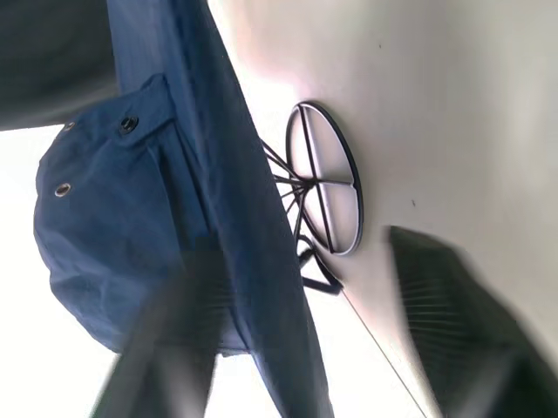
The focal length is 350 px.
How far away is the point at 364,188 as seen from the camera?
23.9 centimetres

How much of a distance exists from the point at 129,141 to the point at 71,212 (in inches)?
1.94

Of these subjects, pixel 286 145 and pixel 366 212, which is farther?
pixel 286 145

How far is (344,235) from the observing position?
29.4 centimetres

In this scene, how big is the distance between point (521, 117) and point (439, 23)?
0.172ft

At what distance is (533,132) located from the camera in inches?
4.68

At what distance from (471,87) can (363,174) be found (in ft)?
0.339

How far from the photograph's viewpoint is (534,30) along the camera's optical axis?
109mm

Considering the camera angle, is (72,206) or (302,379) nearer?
(302,379)

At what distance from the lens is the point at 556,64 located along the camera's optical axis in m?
0.106

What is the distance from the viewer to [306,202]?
1.142 feet

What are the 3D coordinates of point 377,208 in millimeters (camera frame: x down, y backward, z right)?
(-1, -231, 66)

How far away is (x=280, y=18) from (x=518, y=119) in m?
0.220

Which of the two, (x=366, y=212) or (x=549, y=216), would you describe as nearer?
(x=549, y=216)

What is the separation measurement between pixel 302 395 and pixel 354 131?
0.578 ft

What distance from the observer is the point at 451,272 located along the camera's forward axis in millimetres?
73

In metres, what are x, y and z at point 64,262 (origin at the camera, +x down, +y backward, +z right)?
(0.028, -0.183, -0.116)

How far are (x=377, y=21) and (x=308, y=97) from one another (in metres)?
0.110

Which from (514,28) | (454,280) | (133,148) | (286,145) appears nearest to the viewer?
(454,280)

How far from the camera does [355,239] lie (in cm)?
27.6

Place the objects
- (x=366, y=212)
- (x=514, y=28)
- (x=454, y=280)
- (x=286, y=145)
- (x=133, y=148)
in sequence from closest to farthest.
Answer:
(x=454, y=280), (x=514, y=28), (x=133, y=148), (x=366, y=212), (x=286, y=145)

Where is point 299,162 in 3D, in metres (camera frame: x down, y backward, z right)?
(-0.047, -0.340, 0.020)

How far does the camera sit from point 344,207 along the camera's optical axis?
10.90 inches
